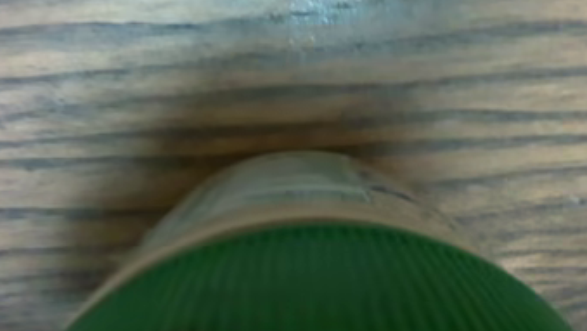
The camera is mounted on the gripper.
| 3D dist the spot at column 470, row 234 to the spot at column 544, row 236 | 0.017 m |
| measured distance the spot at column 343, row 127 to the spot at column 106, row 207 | 0.050 m |
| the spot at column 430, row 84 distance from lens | 0.113 m |
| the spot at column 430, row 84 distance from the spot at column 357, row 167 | 0.023 m |
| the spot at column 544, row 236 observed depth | 0.118 m |
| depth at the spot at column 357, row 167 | 0.110 m |
